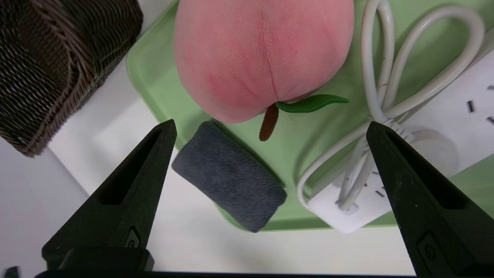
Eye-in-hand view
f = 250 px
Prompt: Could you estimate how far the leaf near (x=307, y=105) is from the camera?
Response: 17 centimeters.

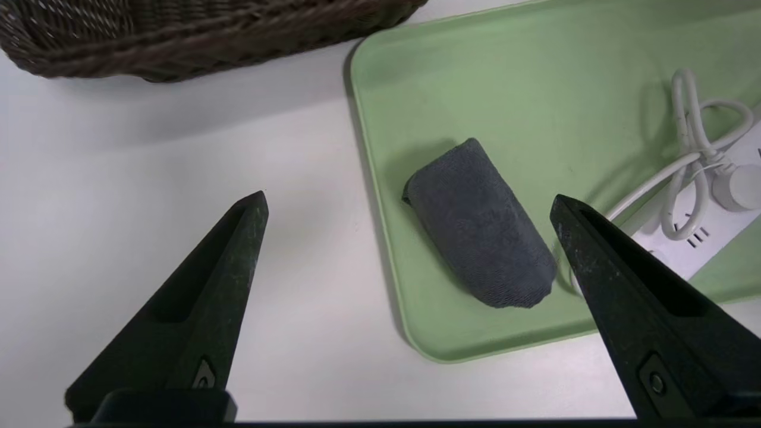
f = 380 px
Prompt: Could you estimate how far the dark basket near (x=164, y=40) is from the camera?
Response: 23 centimeters.

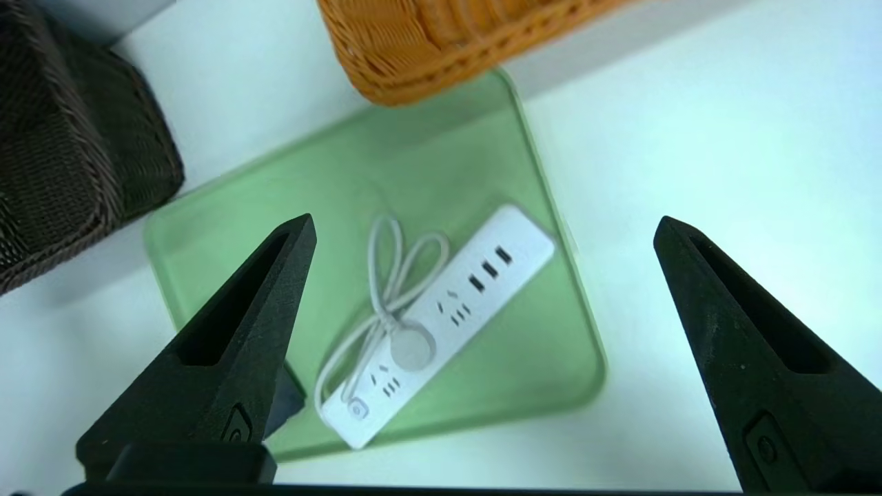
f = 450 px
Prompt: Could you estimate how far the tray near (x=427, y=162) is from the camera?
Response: 35 centimeters.

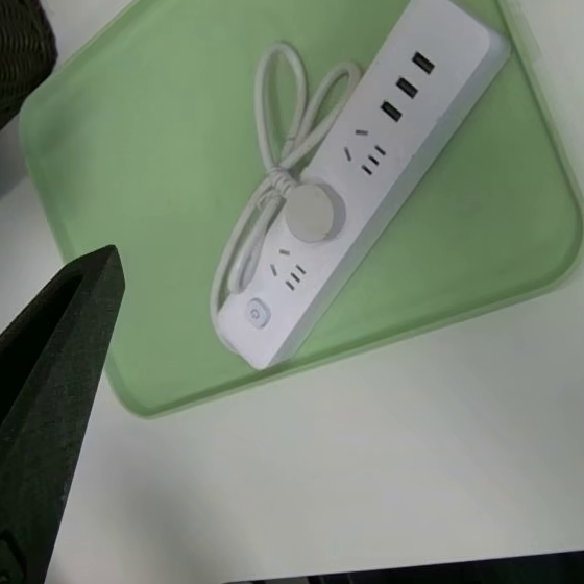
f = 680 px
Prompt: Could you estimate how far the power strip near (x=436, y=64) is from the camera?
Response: 33 centimeters.

